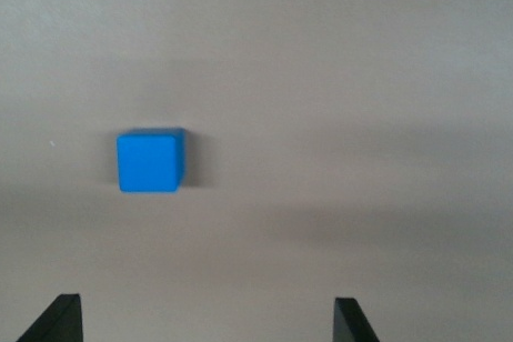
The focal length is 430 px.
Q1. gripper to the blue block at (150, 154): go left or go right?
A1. left

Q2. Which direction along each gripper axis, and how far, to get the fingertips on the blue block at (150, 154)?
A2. left by 6.2 cm, then up by 3.4 cm, then forward by 19.8 cm

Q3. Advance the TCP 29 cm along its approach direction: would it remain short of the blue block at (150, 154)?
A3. no

